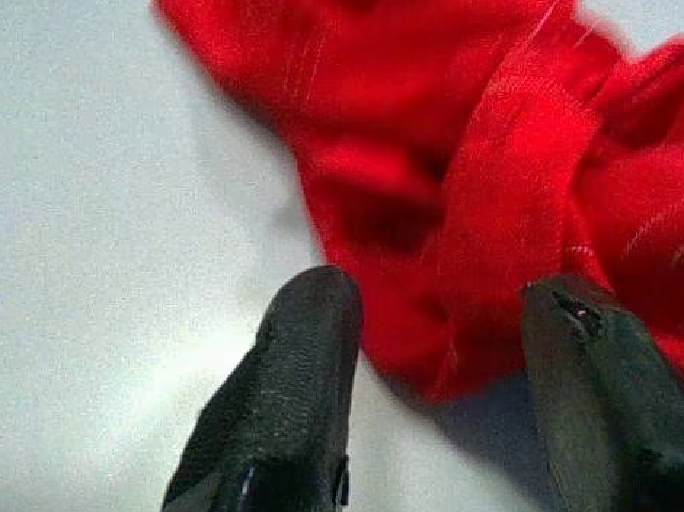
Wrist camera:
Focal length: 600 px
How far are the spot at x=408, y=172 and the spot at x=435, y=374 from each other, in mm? Straight line: 61 millimetres.
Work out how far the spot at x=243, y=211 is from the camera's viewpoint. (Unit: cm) I'd estimate 21.0 centimetres.
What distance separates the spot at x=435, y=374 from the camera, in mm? Somewhere near 145 millimetres.
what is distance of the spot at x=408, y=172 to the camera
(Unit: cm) Maybe 17.2 centimetres.
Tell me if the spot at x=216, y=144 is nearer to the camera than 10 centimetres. no
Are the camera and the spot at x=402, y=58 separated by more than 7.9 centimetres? yes
